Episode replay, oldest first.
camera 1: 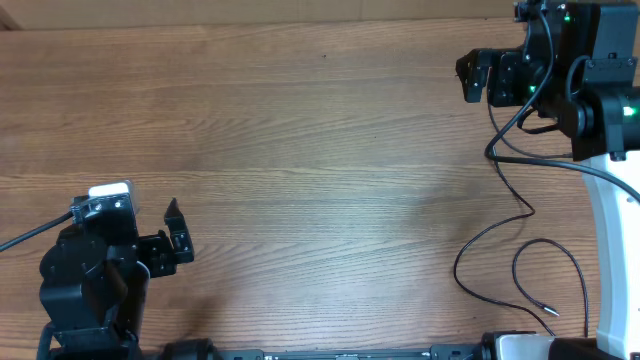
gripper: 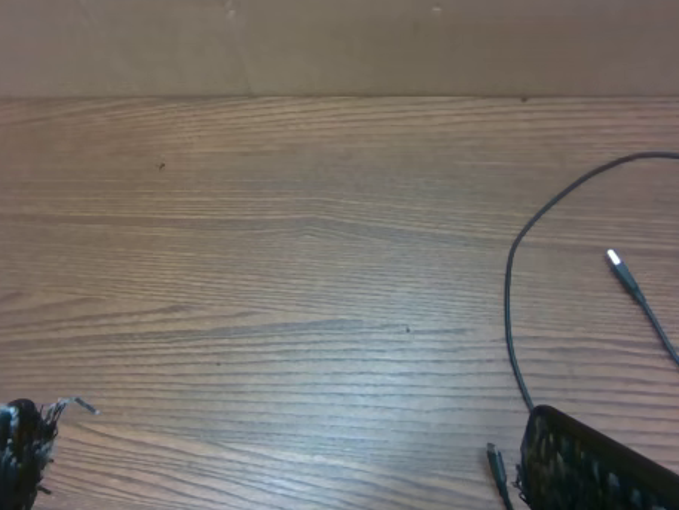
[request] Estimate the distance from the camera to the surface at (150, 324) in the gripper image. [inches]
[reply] About 18.1 inches
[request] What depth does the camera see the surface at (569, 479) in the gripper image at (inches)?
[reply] About 3.3 inches
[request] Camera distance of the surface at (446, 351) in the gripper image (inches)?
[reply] About 17.1 inches
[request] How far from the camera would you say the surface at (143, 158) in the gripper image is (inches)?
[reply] About 21.1 inches
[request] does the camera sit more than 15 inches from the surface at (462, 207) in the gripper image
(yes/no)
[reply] Yes
